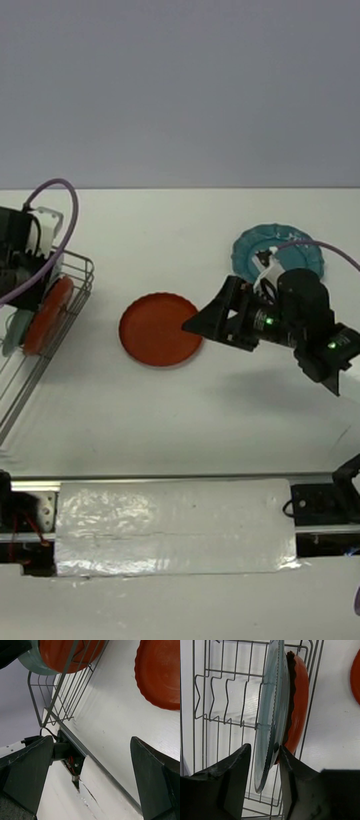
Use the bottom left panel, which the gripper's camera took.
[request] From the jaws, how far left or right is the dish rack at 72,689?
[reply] Left by 3.2 in.
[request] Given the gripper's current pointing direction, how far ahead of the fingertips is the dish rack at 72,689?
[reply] ~14.0 in.
